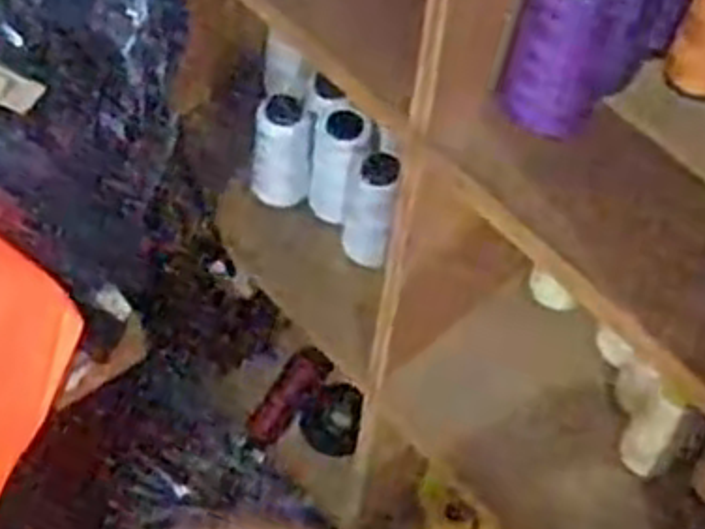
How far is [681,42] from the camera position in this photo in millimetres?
716

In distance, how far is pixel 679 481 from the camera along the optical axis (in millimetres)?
919

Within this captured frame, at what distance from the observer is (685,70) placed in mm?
724

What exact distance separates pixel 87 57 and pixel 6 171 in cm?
9.9

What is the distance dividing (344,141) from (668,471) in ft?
1.178

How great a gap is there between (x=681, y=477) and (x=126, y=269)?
448mm

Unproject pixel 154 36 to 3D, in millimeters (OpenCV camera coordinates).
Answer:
(-144, -166, 873)

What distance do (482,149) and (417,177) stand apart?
5.0 cm

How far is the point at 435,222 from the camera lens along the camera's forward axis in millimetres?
800

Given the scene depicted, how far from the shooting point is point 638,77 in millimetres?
727

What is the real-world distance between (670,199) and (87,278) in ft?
1.419

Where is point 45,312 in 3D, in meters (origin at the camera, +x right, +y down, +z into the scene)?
(-0.226, 0.035, 0.881)

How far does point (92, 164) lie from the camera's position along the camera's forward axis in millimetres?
866

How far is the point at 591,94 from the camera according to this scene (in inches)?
27.87

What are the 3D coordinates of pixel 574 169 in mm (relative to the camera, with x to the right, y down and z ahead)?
(131, -56, 723)

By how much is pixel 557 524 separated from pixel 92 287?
1.297 ft

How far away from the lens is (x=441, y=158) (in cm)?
72.9

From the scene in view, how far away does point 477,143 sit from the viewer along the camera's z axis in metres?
0.717
